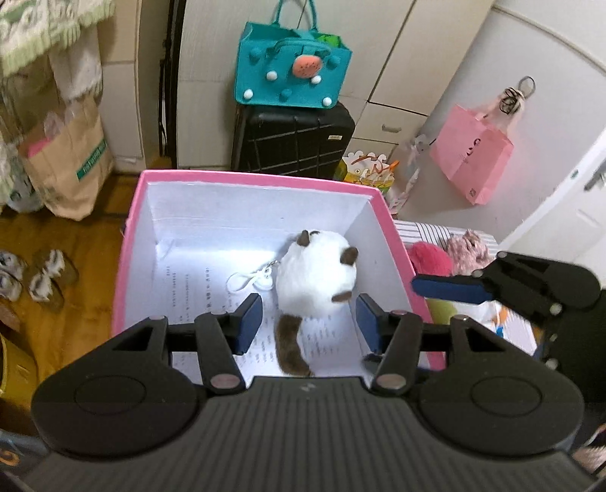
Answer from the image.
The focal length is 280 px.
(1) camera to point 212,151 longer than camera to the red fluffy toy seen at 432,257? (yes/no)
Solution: yes
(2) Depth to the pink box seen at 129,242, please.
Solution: The camera is 0.160 meters from the pink box seen at 129,242.
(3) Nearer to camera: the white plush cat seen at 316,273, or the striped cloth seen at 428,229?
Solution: That's the white plush cat.
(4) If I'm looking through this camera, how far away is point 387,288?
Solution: Roughly 0.229 meters from the viewpoint.
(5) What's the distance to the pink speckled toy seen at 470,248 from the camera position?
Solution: Looks like 0.370 meters.
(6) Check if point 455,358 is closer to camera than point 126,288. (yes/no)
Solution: yes
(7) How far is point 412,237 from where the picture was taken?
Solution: 0.396 meters, roughly.
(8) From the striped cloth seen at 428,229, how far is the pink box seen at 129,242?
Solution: Somewhere around 0.402 meters.
